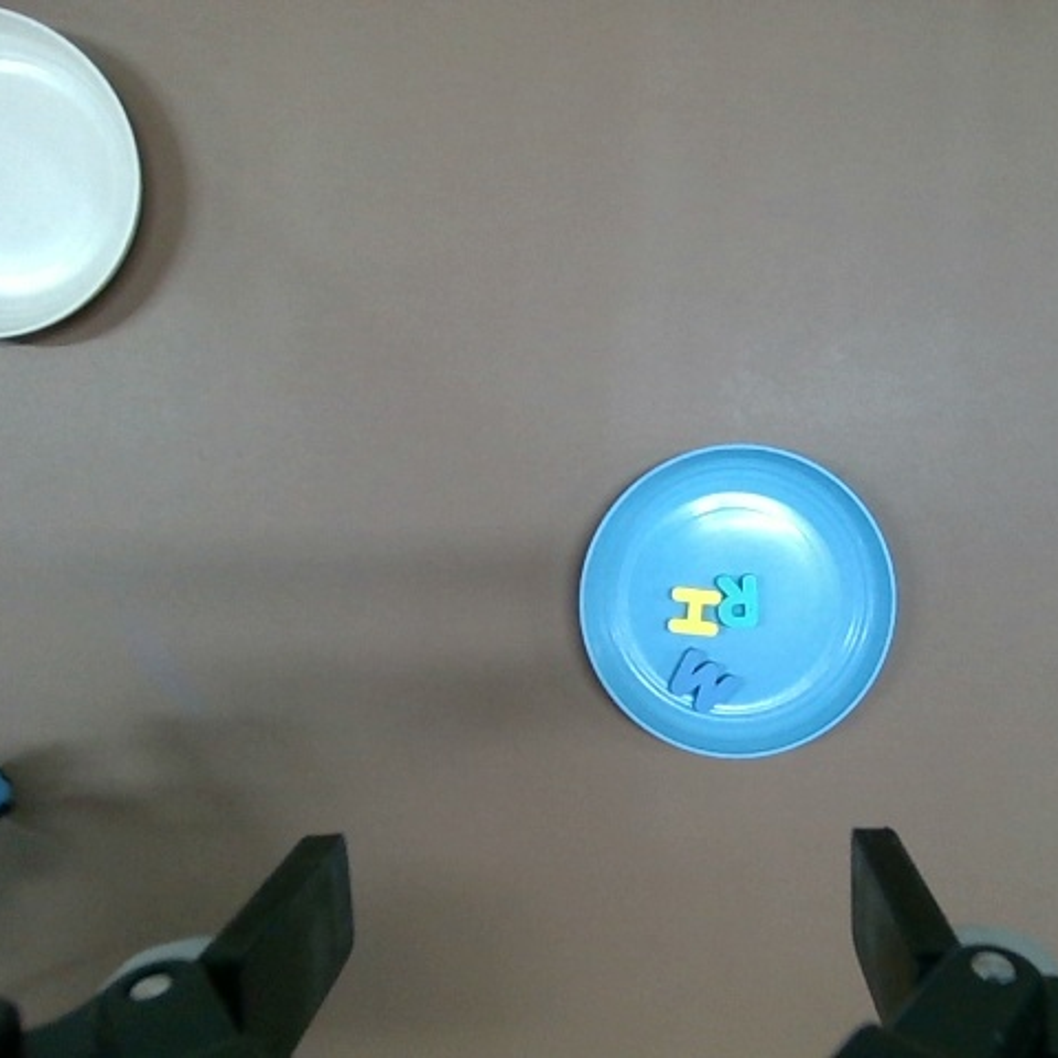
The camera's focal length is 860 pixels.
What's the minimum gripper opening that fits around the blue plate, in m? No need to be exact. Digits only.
0.20
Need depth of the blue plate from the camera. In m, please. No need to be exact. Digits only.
0.55
